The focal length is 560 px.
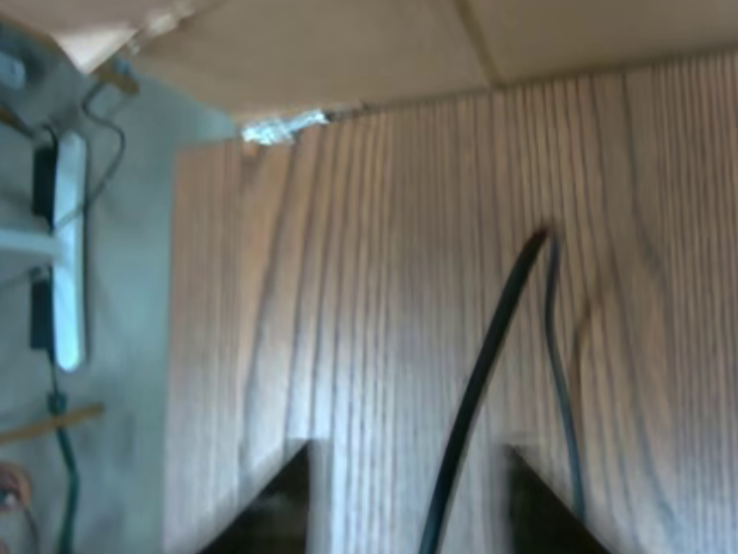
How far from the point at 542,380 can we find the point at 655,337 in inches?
1.99

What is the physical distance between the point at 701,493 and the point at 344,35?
236mm

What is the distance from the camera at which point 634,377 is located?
22.3 centimetres

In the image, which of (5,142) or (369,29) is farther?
(5,142)

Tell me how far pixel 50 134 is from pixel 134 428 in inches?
27.85

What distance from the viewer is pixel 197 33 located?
237 millimetres

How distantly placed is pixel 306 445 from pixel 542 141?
0.19 m

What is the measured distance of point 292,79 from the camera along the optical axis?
26.8 centimetres

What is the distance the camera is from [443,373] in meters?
0.26

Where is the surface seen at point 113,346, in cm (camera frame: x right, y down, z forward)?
(-52.4, 14.3, 119.1)

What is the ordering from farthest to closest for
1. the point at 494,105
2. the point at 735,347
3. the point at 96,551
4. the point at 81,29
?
the point at 96,551 > the point at 494,105 > the point at 81,29 > the point at 735,347

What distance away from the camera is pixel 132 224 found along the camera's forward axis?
1.20 meters

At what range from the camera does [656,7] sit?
0.20 meters

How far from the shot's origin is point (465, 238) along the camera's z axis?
0.26 metres

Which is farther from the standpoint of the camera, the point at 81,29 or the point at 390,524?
the point at 390,524

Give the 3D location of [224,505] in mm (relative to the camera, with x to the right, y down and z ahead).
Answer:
(-77, 122, 305)

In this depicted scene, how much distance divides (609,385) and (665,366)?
24mm

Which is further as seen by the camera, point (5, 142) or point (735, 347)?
point (5, 142)

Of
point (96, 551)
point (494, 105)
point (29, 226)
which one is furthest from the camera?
point (29, 226)

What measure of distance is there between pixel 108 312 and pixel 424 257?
109.9 cm

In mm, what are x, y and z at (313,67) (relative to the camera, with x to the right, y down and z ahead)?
(-25, -96, 256)

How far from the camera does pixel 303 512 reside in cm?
9.1

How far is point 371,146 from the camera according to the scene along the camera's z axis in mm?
287
